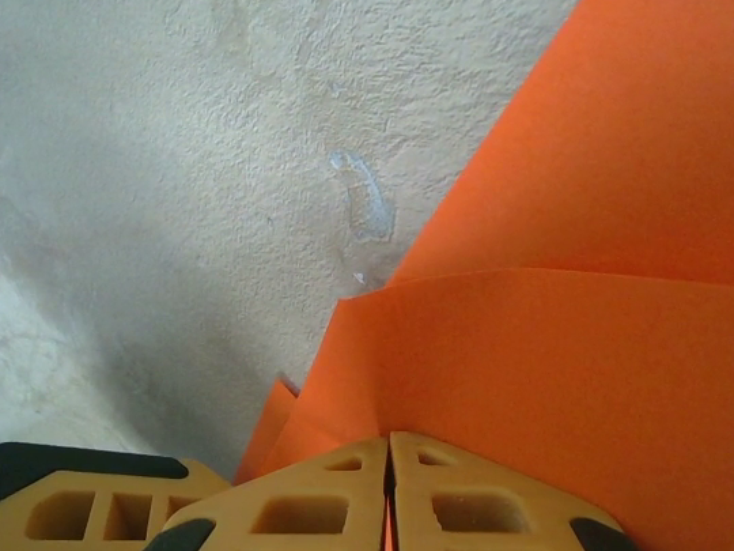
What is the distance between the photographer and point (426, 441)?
8.6 centimetres

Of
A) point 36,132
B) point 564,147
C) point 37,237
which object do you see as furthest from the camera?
point 37,237

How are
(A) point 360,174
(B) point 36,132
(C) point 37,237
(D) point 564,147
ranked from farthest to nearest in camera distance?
(C) point 37,237 > (B) point 36,132 > (A) point 360,174 > (D) point 564,147

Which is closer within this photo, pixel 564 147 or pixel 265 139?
pixel 564 147

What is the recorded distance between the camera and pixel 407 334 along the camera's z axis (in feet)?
0.261

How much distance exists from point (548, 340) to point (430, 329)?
0.71 inches

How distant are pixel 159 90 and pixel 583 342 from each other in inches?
3.43

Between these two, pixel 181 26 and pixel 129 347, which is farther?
pixel 129 347

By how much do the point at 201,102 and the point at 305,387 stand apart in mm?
55

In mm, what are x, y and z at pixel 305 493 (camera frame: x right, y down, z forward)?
(-8, 29, 72)

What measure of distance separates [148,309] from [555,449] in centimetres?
10.5

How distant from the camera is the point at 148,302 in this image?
0.135 m

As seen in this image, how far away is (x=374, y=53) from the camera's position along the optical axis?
0.069 meters

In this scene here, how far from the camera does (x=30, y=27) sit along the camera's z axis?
0.125m

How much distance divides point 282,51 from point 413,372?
0.170 ft

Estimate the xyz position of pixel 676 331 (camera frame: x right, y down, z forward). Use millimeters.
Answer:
(31, 6, 53)

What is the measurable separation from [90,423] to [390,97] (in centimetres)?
18.0

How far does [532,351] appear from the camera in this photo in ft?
0.216

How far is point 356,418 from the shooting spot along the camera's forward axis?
9.4 cm

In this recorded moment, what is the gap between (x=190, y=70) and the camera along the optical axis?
0.094 meters

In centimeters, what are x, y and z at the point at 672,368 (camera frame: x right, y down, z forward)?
(3.1, 1.0, 5.4)

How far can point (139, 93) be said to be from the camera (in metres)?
0.106
